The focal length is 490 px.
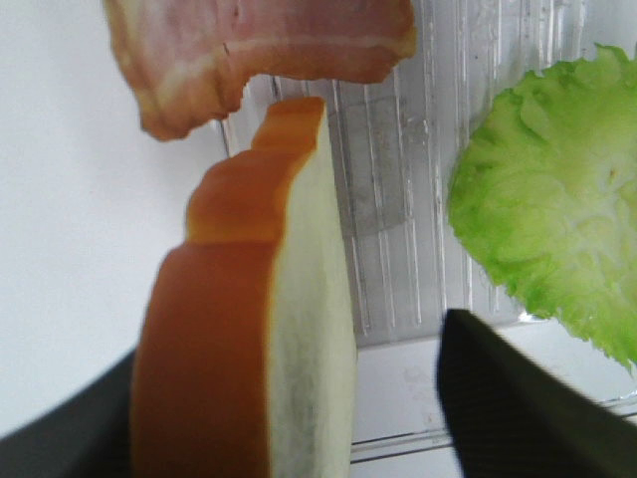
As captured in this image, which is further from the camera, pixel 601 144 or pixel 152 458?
pixel 601 144

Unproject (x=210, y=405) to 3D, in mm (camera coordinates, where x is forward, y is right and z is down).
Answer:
(65, -14, 25)

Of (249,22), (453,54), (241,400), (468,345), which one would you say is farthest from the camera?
(453,54)

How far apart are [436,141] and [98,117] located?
124 mm

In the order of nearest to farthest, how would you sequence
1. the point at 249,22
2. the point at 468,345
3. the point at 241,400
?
the point at 241,400, the point at 468,345, the point at 249,22

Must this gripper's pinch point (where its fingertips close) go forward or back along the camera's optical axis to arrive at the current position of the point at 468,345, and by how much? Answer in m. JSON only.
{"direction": "back", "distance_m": 0.022}

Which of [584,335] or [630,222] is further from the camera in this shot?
[584,335]

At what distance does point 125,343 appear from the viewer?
210mm

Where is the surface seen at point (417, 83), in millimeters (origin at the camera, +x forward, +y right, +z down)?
(180, 37, -49)

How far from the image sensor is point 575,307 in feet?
0.641

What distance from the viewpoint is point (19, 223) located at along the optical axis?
18.8 cm

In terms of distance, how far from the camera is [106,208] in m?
0.189

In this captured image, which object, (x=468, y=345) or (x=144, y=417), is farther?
(x=468, y=345)

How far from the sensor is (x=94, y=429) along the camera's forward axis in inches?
2.81

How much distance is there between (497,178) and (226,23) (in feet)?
0.362

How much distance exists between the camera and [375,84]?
0.177 metres

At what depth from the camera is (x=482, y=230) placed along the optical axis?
193 mm

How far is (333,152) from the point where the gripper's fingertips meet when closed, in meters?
0.086

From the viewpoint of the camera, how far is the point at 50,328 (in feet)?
0.674

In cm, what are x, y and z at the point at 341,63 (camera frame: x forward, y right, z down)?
(16.7, 0.9, -5.2)

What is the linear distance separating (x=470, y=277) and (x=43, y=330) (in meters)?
0.180

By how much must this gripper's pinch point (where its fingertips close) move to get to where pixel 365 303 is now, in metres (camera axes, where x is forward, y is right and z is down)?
(0.090, 0.021, 0.005)

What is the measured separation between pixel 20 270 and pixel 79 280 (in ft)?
0.072

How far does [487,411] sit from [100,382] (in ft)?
0.227

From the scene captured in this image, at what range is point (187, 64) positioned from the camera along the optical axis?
0.103 meters

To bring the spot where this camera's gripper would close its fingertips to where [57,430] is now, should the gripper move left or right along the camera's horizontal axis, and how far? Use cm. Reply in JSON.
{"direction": "left", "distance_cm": 3.7}
